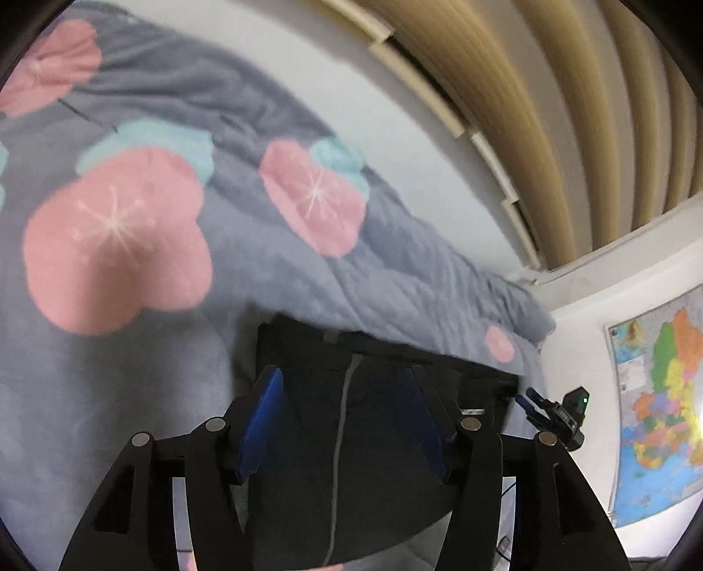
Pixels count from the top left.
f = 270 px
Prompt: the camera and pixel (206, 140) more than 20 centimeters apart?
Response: yes

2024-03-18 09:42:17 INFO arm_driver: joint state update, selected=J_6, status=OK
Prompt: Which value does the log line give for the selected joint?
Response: The log line gives J_6 as the selected joint.

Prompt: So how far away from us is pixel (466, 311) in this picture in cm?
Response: 70.5

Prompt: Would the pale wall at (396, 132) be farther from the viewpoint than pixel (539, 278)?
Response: no

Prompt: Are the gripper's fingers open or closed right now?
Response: Open

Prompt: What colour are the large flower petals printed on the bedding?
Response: The large flower petals are pink.

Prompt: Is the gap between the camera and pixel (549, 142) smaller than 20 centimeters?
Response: no

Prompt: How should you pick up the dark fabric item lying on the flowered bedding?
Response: Pinch a fold of the dark fabric gently and lift slowly so you don't catch the bedding underneath.

